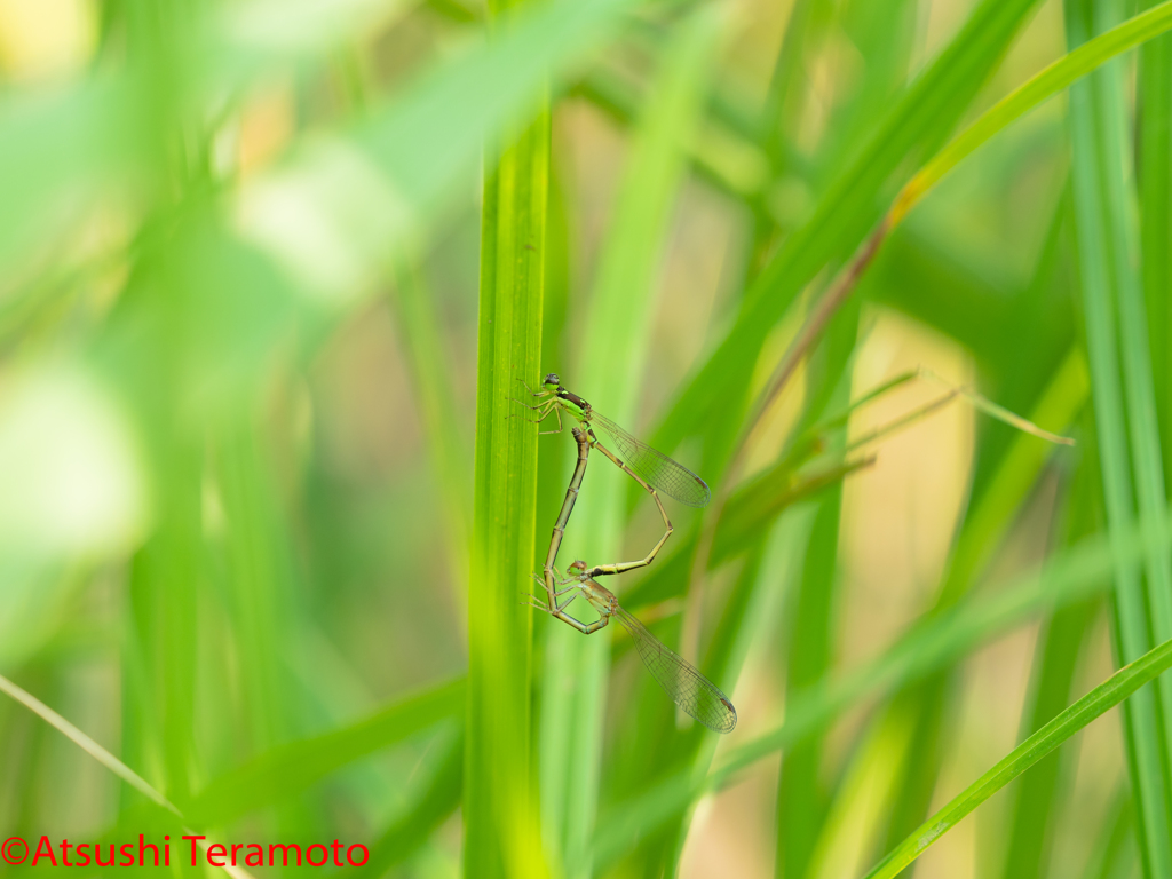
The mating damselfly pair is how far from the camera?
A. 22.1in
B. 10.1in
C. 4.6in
C.
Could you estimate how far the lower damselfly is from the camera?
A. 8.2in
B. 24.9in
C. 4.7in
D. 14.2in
C.
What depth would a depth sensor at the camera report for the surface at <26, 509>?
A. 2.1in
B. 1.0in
A.
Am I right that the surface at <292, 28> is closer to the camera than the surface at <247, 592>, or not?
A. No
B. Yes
B.
